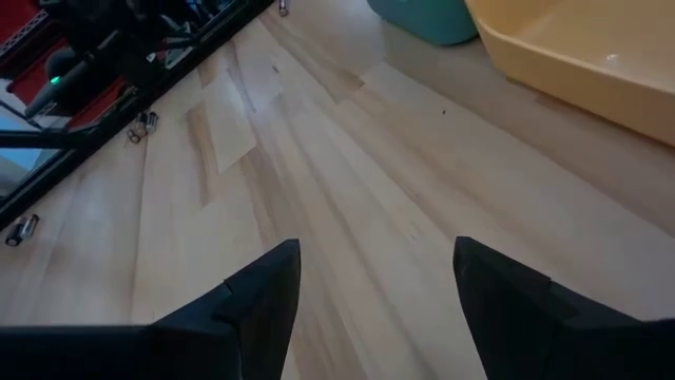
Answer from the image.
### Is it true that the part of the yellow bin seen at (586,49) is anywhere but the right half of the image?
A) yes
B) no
B

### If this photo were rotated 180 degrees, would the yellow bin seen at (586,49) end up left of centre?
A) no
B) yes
B

